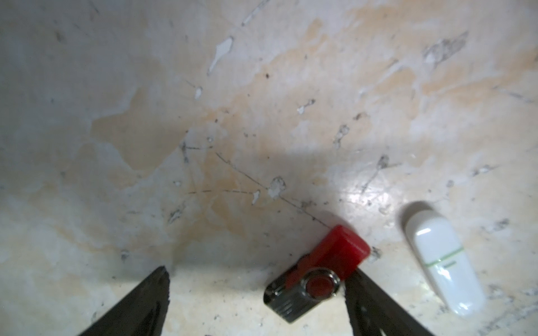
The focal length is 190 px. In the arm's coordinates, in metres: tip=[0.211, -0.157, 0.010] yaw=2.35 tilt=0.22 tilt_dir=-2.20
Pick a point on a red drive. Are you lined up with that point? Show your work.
Red drive: pixel (309, 284)
Going straight down, the gripper lands at: (263, 271)
Error right in the picture ≈ 0.021 m
Error up in the picture ≈ 0.006 m, ignoring height (the point only appears below the landing spot because of the viewpoint)
Picture right, in the arm's axes = (cos(yaw), sin(yaw)) = (cos(2.35), sin(2.35)) = (-0.703, 0.711)
Picture up, in the arm's axes = (-sin(yaw), cos(yaw)) = (-0.711, -0.703)
Move = error right × picture right + error up × picture up = 0.021 × (-0.703, 0.711) + 0.006 × (-0.711, -0.703) = (-0.019, 0.011) m
Goal = tip + move = (0.211, -0.157) + (-0.019, 0.011) = (0.192, -0.146) m
Distance to move = √((-0.019)² + 0.011²) = 0.022 m
Lined up (within 0.02 m)? 0.022 ≥ 0.02, so no
